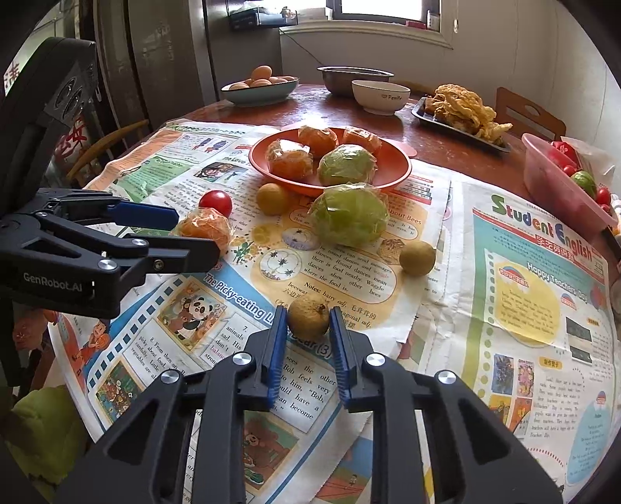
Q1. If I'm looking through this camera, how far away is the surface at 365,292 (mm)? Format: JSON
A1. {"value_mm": 143}

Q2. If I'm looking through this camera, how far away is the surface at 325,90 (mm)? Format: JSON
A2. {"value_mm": 552}

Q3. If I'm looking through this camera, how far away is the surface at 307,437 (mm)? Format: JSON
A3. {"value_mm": 90}

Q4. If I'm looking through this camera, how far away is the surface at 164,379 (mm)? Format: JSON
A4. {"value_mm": 59}

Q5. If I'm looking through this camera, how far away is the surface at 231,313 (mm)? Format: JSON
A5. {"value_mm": 136}

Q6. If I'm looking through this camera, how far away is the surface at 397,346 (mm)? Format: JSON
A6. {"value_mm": 117}

